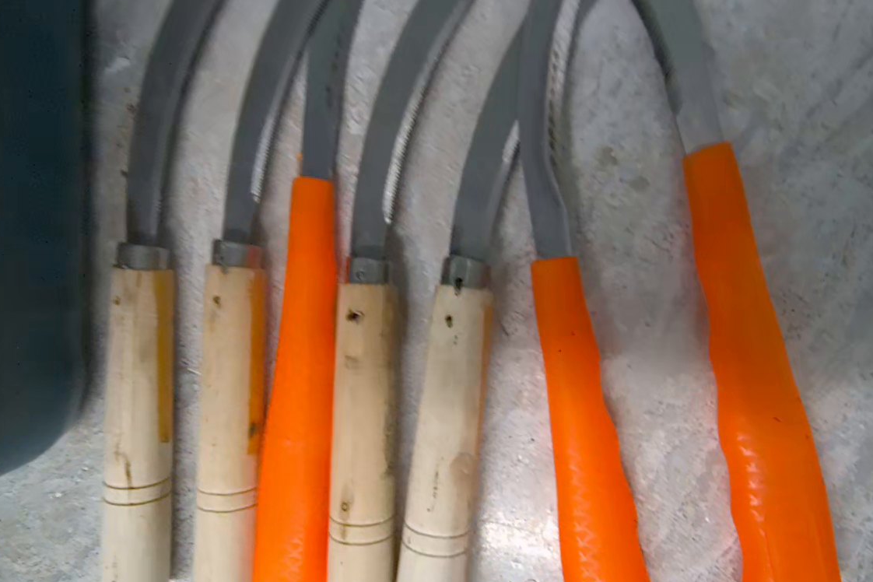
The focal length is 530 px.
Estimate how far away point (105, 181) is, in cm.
20.5
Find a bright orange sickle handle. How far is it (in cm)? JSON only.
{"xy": [299, 415], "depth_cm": 18.7}
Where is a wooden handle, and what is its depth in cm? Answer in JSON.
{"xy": [449, 424], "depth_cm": 17.1}
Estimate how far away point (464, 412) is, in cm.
17.1
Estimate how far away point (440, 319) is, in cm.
17.1
